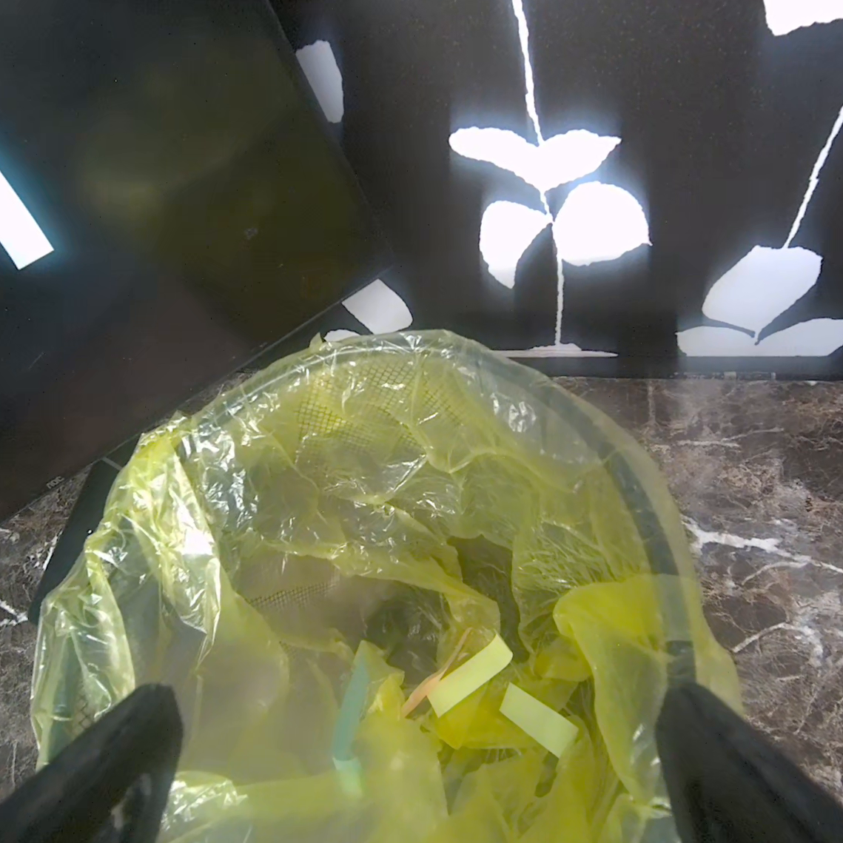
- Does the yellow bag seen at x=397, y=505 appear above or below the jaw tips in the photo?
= above
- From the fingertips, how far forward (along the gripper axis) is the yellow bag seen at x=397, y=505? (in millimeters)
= 212
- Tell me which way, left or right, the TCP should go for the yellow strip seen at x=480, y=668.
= right
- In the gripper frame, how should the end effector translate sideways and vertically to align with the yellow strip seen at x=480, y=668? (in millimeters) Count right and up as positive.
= [47, -218]
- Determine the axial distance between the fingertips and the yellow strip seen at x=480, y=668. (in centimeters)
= 18.5
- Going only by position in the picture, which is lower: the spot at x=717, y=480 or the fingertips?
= the fingertips
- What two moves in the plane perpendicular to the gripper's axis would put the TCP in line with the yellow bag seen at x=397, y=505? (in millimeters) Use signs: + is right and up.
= [-12, -106]
